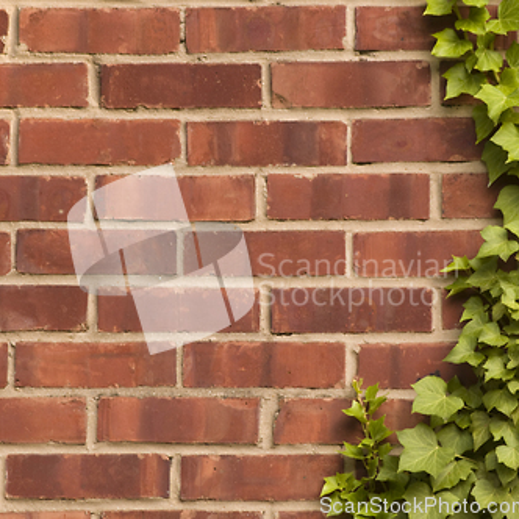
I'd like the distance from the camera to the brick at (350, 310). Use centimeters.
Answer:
Roughly 91.2 cm
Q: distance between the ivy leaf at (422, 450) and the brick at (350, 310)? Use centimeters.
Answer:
Roughly 19.4 cm
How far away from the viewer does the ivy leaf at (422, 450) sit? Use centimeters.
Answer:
Roughly 89.0 cm
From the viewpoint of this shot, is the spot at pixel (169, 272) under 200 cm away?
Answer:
Yes
